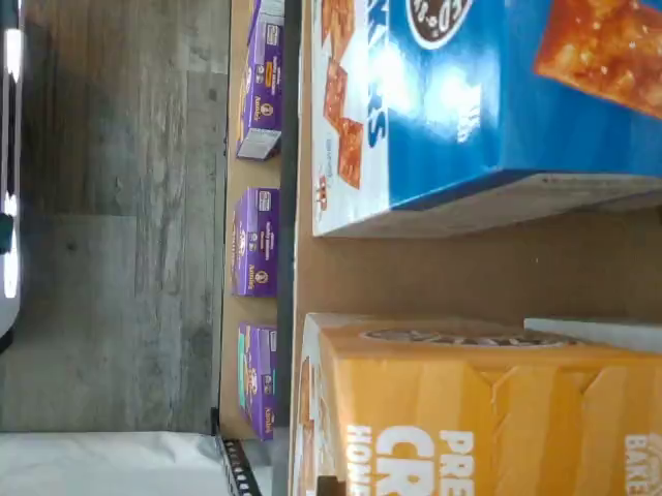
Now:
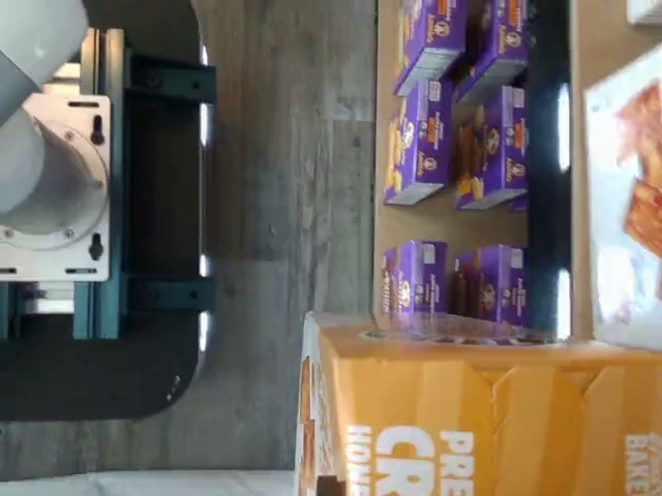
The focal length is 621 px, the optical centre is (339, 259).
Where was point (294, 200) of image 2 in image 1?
[144, 153]
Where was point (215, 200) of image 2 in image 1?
[55, 150]
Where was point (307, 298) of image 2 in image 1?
[158, 255]
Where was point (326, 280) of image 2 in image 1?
[178, 237]
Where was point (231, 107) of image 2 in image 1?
[74, 52]
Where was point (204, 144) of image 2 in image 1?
[12, 74]
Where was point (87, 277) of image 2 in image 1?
out of view
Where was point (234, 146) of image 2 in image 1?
[77, 93]
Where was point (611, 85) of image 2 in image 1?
out of view
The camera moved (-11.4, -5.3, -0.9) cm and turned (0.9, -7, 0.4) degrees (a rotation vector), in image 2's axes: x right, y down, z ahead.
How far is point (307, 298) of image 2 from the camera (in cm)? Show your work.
In image 1: (158, 255)
Lens distortion: small
Corrected for the turn = (158, 255) rotated by (-0.9, 7, -0.4) degrees = (238, 266)
Shift in x = 238 - 307 = -69 px
Pixels from centre = 238 - 339 = -101 px
Depth = (focal length * move right - pixels from centre * move ahead) / shift = (621 * (-11.4) - (-101) * (-0.9)) / (-69) = (-7079.4 - 90.9) / (-69) = -7170.3 / (-69) = 103.9 cm
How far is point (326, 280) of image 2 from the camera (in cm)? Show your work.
In image 1: (178, 237)
Lens distortion: small
Corrected for the turn = (178, 237) rotated by (-0.9, 7, -0.4) degrees = (257, 248)
Shift in x = 257 - 326 = -69 px
Pixels from centre = 257 - 339 = -82 px
Depth = (focal length * move right - pixels from centre * move ahead) / shift = (621 * (-11.4) - (-82) * (-0.9)) / (-69) = (-7079.4 - 73.8) / (-69) = -7153.2 / (-69) = 103.7 cm
